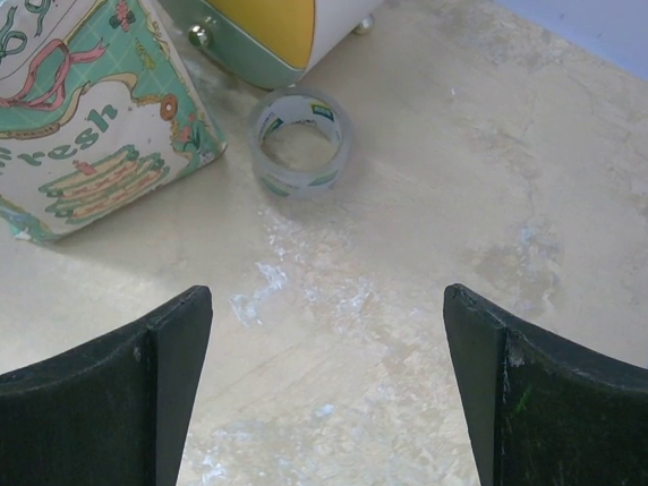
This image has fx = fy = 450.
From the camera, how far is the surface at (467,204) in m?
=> 0.444 m
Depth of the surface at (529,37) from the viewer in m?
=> 0.515 m
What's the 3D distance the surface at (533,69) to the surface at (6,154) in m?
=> 0.510 m
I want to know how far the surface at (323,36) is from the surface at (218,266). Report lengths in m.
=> 0.214 m
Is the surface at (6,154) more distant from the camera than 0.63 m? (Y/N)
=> N
